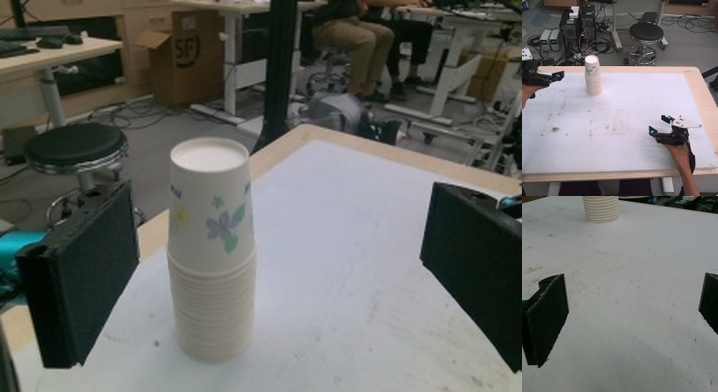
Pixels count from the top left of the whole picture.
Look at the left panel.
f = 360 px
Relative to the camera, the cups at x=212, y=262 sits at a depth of 25.0 cm.
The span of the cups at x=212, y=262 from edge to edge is 6.4 cm.
